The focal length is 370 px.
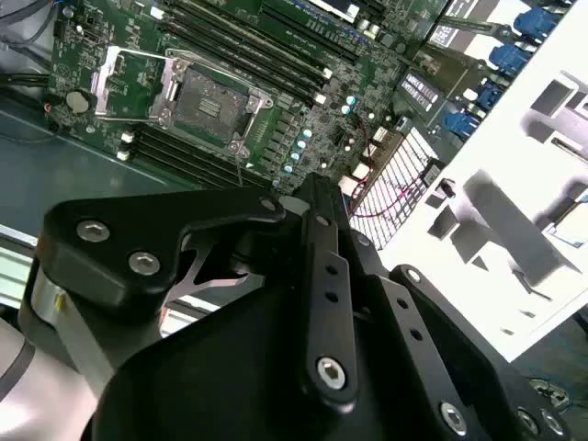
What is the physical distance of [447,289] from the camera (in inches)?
18.55

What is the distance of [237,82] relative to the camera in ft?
1.068

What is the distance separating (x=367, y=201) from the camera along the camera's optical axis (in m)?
0.327

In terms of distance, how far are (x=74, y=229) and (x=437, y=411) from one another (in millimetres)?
79

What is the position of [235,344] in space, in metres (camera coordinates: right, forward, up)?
(-0.011, 0.071, -0.025)

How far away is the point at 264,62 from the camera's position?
316 mm

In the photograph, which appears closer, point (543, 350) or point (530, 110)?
point (530, 110)

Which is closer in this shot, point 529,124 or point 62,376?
point 529,124

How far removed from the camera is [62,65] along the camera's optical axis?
1.068ft

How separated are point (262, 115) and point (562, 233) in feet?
1.149

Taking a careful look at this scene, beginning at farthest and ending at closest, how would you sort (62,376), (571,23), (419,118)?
1. (62,376)
2. (419,118)
3. (571,23)

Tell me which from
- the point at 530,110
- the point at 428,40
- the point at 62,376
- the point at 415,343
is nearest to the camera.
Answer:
the point at 415,343

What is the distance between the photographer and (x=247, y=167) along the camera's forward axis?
371 mm

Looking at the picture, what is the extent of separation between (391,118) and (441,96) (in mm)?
105

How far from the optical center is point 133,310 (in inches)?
2.81

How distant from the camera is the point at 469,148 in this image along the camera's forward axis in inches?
7.69

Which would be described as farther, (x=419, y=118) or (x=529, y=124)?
(x=529, y=124)

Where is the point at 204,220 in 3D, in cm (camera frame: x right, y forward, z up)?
(-2.3, 9.6, -0.1)

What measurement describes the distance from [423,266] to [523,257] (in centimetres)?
15.4

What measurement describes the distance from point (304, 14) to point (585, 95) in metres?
0.254

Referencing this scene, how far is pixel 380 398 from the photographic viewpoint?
7.3cm

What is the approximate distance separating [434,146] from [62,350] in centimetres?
24.3

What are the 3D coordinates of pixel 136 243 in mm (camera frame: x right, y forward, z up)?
(-34, 79, -5)
